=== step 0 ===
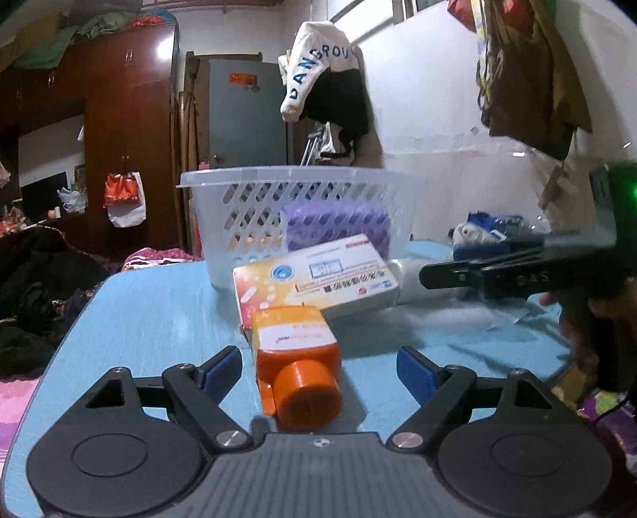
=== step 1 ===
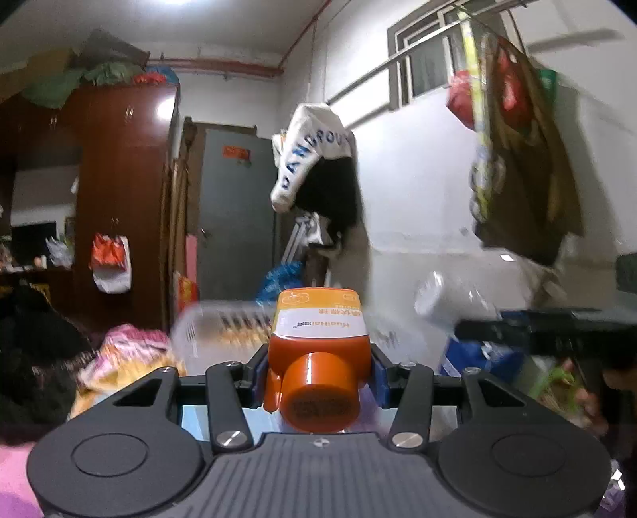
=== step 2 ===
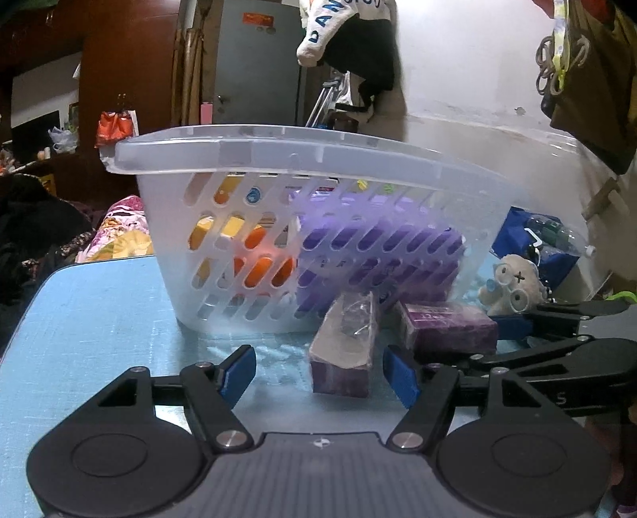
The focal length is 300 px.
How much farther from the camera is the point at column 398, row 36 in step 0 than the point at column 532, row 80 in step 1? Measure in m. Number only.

0.520

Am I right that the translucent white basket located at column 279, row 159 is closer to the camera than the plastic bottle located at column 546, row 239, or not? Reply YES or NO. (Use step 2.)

YES

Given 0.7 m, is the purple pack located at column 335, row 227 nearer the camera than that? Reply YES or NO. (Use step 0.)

YES

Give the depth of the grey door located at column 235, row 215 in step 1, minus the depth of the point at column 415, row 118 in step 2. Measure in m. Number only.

1.579

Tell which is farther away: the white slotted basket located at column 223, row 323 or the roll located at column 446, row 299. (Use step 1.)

white slotted basket

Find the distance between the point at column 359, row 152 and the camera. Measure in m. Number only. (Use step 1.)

1.543

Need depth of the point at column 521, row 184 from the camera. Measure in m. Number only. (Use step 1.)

0.550

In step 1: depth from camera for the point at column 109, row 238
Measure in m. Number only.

1.901

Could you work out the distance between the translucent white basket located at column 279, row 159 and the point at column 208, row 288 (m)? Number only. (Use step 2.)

0.090

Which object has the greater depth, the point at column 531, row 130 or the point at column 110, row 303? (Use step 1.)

point at column 110, row 303

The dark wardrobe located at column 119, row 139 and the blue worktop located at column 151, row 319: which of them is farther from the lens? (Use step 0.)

dark wardrobe

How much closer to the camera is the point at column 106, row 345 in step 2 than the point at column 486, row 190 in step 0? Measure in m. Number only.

0.703

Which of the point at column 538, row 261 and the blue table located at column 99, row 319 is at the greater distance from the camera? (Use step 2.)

point at column 538, row 261

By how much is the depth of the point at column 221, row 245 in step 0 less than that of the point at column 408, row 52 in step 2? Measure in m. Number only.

0.754

